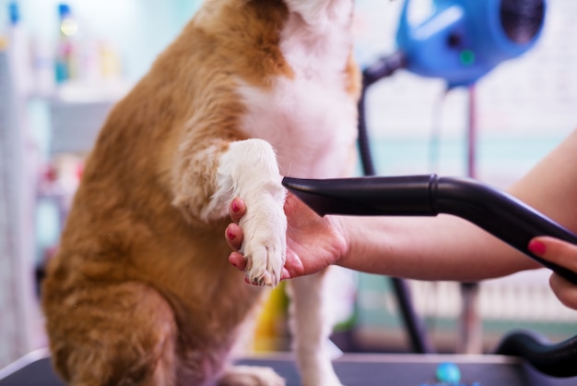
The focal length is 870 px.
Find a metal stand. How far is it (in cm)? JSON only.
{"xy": [471, 289], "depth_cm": 187.2}
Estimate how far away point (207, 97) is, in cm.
130.7
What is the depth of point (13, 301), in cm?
231.7
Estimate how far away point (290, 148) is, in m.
1.315
